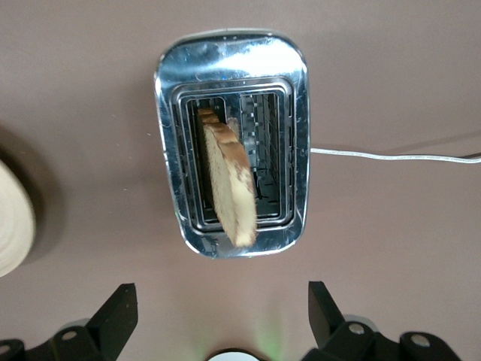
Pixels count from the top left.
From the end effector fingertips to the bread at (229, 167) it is 7.6 cm.
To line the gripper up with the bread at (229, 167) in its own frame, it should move 0.3 cm right and 6.5 cm up.
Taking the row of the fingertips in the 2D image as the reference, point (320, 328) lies below it.
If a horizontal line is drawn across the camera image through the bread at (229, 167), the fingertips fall below it.
